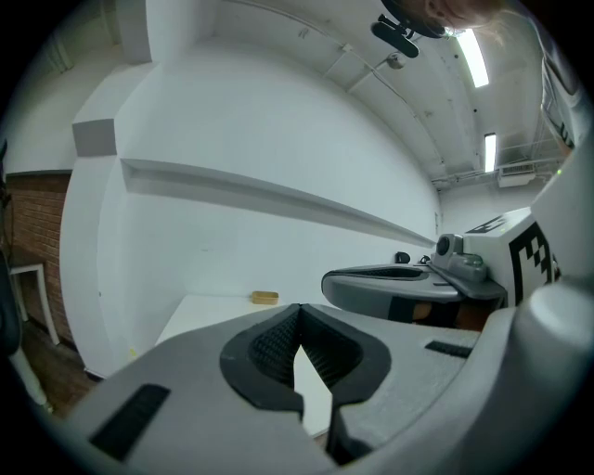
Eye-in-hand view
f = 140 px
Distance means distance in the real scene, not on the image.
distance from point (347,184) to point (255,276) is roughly 102 centimeters
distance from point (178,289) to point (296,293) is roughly 81 centimeters
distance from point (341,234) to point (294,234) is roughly 47 centimeters
